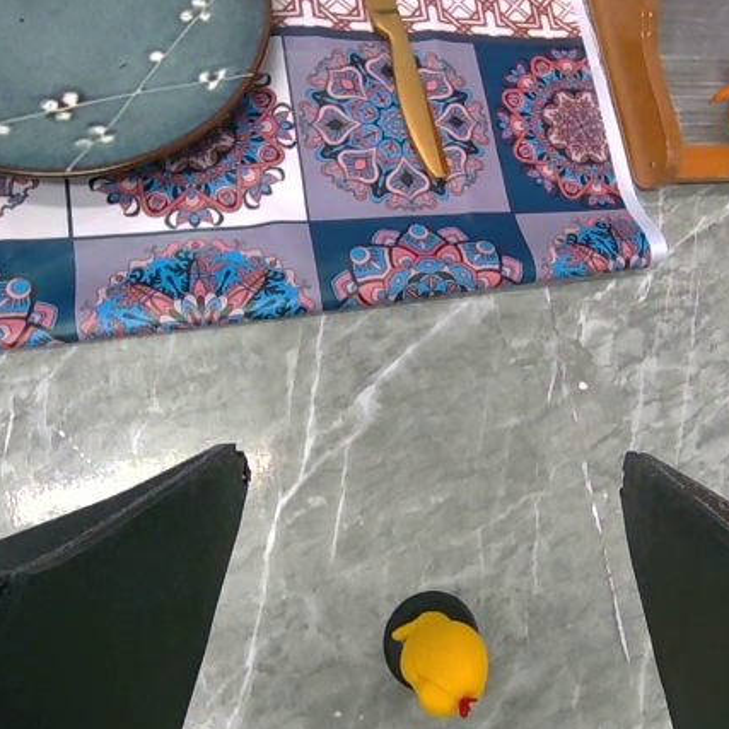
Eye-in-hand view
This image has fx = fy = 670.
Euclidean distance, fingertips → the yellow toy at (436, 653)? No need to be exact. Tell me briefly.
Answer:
Something like 15cm.
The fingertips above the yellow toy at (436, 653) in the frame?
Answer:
Yes.
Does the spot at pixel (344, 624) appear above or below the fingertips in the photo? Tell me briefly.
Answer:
The spot at pixel (344, 624) appears below the fingertips in the photo.
